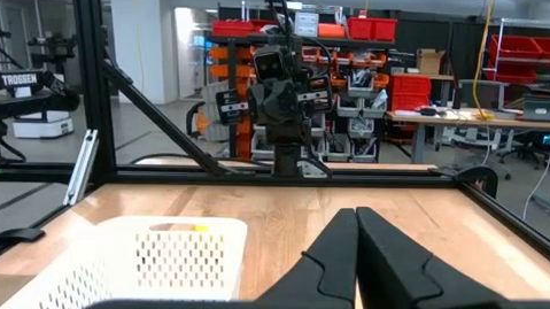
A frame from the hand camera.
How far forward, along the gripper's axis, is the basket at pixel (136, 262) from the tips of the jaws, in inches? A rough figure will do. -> About 9in along the axis.
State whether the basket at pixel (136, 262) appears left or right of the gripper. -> Easy: left.
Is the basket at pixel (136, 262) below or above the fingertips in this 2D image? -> The basket at pixel (136, 262) appears below the fingertips in the 2D image.
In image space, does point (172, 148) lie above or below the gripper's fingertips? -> In the picture, point (172, 148) is above the gripper's fingertips.
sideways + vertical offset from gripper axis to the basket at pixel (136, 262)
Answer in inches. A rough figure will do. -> It's 8in to the left and 8in down in the gripper's frame.
